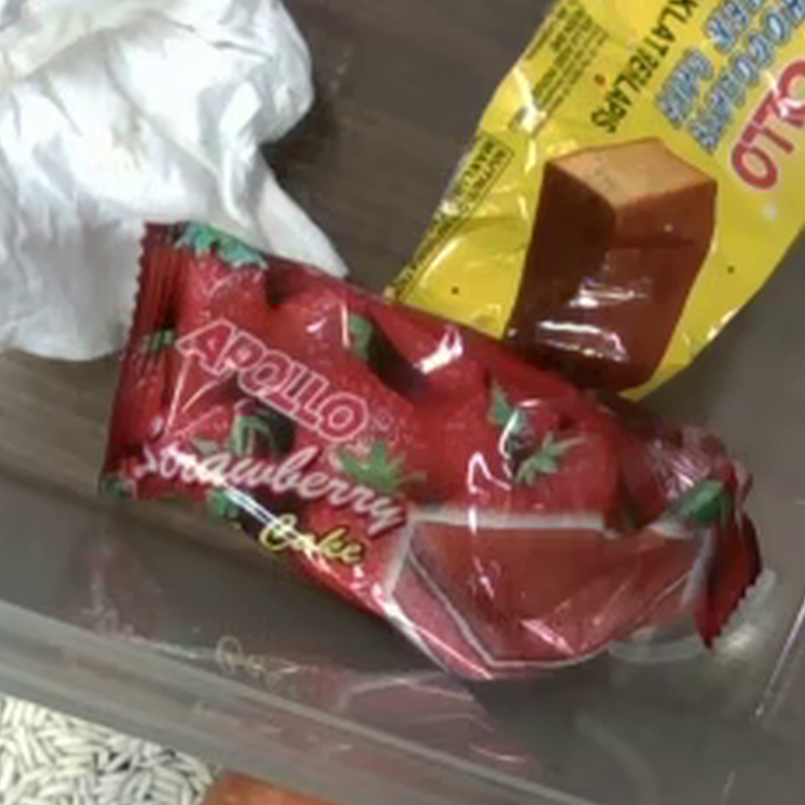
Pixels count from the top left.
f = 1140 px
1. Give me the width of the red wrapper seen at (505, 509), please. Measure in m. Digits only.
0.049
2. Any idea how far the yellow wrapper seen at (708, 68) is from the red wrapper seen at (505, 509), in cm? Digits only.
8.0
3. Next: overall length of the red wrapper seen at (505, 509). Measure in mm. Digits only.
107
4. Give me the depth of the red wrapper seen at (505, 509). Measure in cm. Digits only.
18.6
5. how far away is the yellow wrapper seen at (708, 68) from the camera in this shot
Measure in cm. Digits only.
18.6
